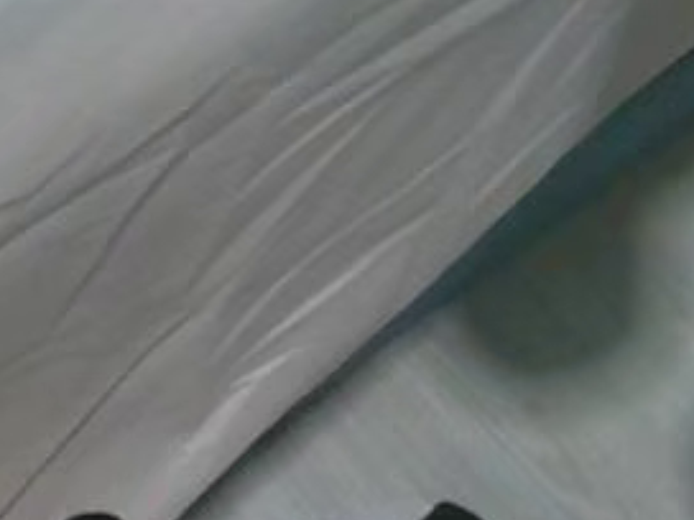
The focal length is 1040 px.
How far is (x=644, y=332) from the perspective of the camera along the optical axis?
1.996ft

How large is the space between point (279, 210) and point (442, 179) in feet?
0.204

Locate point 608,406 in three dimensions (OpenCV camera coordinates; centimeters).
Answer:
(14.2, 8.2, 59.1)

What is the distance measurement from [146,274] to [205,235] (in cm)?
1.6

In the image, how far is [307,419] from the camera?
0.581m

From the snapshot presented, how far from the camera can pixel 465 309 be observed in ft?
1.991

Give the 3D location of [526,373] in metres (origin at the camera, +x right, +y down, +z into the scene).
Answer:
(0.099, 0.065, 0.595)

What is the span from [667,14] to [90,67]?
7.27 inches

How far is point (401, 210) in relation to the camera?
29.3 cm

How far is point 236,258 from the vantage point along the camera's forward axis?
255mm

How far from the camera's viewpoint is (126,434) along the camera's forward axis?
284mm

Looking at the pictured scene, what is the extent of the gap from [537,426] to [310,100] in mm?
395

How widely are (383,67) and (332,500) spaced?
370 mm

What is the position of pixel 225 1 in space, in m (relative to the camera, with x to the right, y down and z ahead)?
(-0.022, -0.046, 0.191)

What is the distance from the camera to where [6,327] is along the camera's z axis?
213mm

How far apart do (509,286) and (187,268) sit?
0.393 metres

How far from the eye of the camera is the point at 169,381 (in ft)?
0.910

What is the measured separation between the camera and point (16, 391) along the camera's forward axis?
0.233 metres
